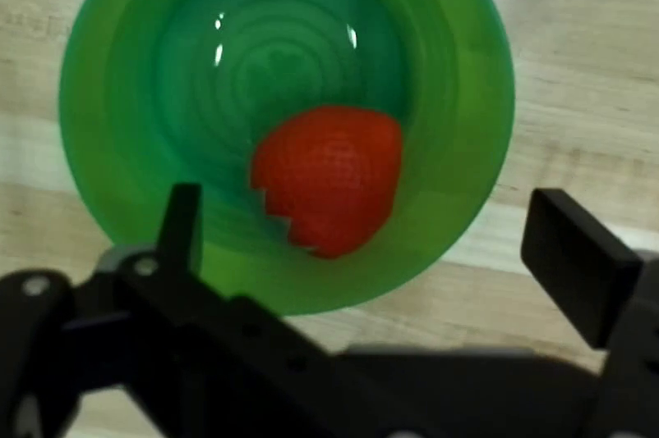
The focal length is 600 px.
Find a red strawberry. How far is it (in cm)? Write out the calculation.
Location: (334, 174)
Opposite edges: (316, 256), (331, 105)
Span in pixels = √((331 - 316)² + (256 - 105)²) = 152 px
Physical span ≈ 4.5 cm
Depth = focal length · physical span / span in pixels = 600 · 4.5 / 152 = 17.8 cm
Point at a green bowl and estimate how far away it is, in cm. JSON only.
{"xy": [282, 43], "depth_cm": 19.4}
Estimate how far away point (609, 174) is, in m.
0.21
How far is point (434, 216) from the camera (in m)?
0.18
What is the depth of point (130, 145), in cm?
18.4
